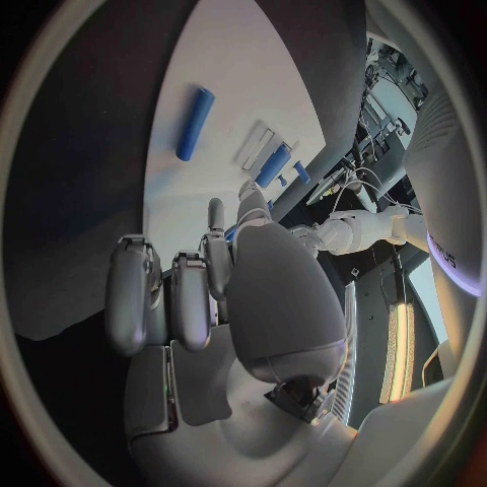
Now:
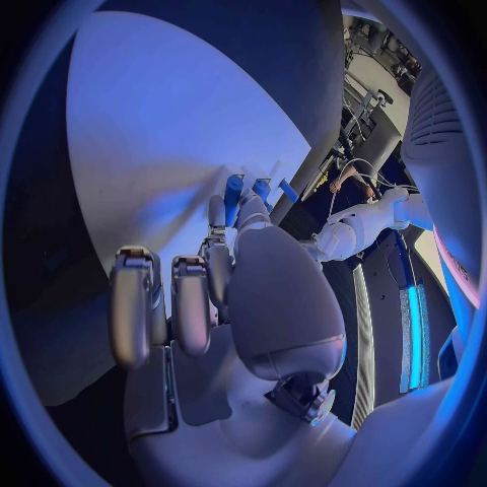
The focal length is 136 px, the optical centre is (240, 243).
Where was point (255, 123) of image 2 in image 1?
[289, 98]
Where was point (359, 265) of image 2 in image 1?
[352, 282]
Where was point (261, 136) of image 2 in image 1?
[291, 111]
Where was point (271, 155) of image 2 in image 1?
[294, 133]
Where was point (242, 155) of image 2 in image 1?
[275, 120]
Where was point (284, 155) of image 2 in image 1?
[304, 139]
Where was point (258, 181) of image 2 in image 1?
[283, 145]
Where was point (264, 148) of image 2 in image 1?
[291, 123]
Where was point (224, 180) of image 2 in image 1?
[260, 132]
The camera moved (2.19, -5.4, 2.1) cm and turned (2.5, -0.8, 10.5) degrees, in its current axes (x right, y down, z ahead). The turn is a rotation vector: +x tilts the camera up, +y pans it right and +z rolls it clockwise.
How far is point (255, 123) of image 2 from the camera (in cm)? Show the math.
In image 1: (289, 98)
Lens distortion: too large to triangulate
Depth by eye ≈ 10.8 cm
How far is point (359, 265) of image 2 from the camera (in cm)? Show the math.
In image 1: (352, 282)
Lens distortion: too large to triangulate
Depth by eye ≈ 217.3 cm
